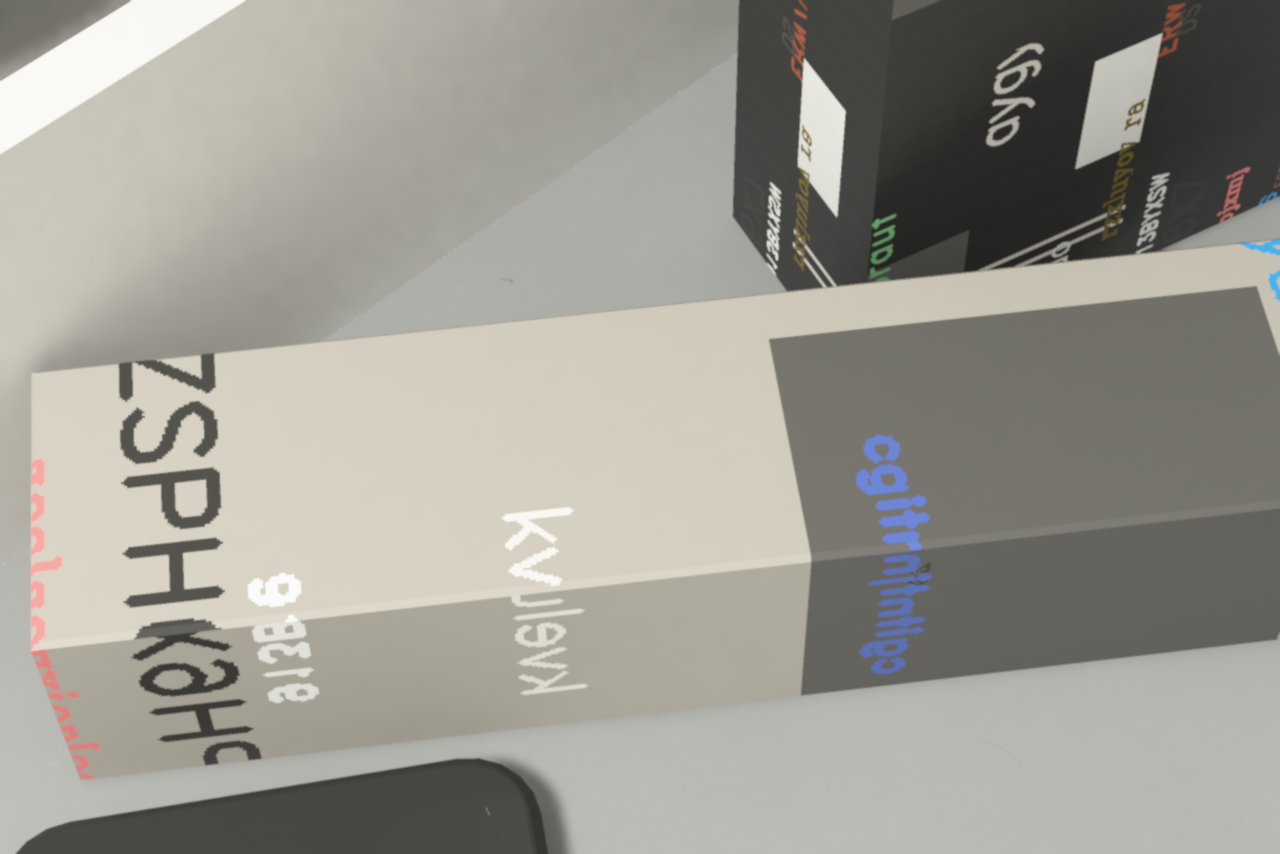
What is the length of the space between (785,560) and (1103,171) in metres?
0.087

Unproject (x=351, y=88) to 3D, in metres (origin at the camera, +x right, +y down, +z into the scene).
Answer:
(-0.040, -0.047, 0.373)

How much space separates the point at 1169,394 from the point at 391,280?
122 mm

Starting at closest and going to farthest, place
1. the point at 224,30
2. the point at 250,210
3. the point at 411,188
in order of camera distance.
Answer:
the point at 224,30 → the point at 250,210 → the point at 411,188

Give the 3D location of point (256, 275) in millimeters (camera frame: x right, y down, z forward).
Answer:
(-55, -22, 384)

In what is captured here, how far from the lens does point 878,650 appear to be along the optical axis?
363 mm

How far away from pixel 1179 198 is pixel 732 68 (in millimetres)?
78

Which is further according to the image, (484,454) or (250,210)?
(250,210)

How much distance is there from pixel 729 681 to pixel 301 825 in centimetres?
6.1

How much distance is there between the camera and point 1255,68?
0.388m

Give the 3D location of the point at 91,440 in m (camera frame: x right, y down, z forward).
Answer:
(-0.072, 0.002, 0.353)

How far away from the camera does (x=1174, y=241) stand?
415mm

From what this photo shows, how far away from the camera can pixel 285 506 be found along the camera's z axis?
0.347m

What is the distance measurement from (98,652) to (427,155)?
97 millimetres

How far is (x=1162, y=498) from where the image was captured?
0.346 meters

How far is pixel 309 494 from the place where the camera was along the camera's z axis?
348 millimetres

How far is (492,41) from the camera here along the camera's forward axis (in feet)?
1.277

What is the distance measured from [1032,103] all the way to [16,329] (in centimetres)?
14.0

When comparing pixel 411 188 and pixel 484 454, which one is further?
pixel 411 188

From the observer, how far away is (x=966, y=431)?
1.156 ft

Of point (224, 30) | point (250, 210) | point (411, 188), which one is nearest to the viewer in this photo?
point (224, 30)

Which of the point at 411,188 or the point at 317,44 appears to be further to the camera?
the point at 411,188

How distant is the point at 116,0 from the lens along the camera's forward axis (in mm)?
444
